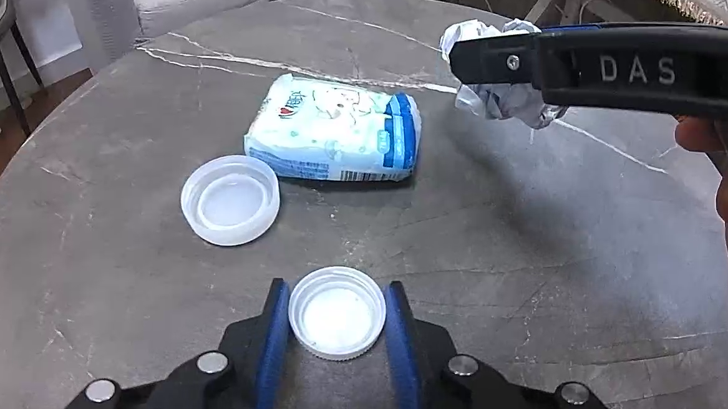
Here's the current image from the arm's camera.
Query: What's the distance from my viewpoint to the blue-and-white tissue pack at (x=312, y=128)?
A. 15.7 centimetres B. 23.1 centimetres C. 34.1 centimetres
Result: A
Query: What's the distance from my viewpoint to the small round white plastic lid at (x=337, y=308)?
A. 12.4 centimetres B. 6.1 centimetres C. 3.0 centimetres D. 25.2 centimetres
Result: A
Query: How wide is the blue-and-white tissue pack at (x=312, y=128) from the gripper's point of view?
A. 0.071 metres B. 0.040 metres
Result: A
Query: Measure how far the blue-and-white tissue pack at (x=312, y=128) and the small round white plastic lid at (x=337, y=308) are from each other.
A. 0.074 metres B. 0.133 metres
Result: A
